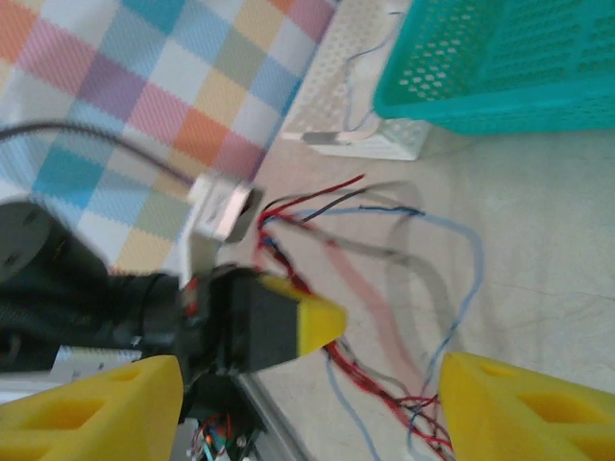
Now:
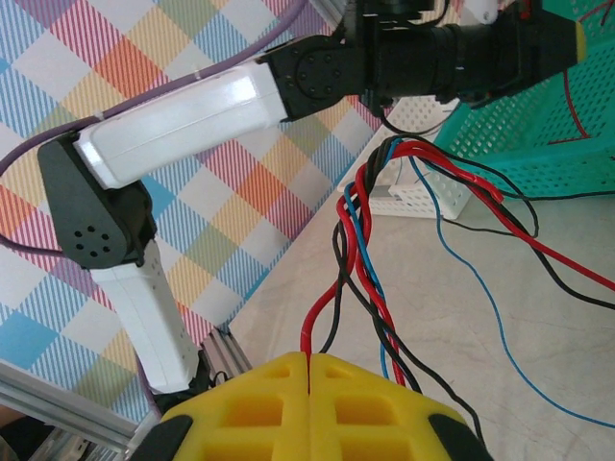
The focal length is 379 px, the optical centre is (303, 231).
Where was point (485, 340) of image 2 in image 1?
[456, 305]
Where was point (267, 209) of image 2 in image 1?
[212, 159]
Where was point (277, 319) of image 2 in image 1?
hidden
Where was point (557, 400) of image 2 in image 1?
hidden
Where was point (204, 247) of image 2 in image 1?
[153, 213]
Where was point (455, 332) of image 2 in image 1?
[425, 296]
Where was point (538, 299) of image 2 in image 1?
[508, 257]
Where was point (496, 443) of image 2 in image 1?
hidden
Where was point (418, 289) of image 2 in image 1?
[383, 245]
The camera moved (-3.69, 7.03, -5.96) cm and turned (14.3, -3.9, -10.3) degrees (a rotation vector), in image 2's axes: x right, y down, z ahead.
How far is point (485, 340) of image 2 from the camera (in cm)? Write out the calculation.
In image 1: (456, 305)
Lens distortion: small
Corrected for the turn = (456, 305) rotated by (-14.3, 3.9, 10.3) degrees = (477, 448)
Disparity in y = 448 - 340 = 108 px
Pixels from centre = 448 - 231 = 217 px
Depth = (focal length * move down - pixels from centre * move ahead) / disparity = (379 * 7.03 - 217 * (-5.96)) / 108 = (2664.37 - (-1293.32)) / 108 = 3957.69 / 108 = 36.6 cm
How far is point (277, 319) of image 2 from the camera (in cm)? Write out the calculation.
In image 1: hidden, so can't triangulate
Depth by eye ≈ 68.3 cm
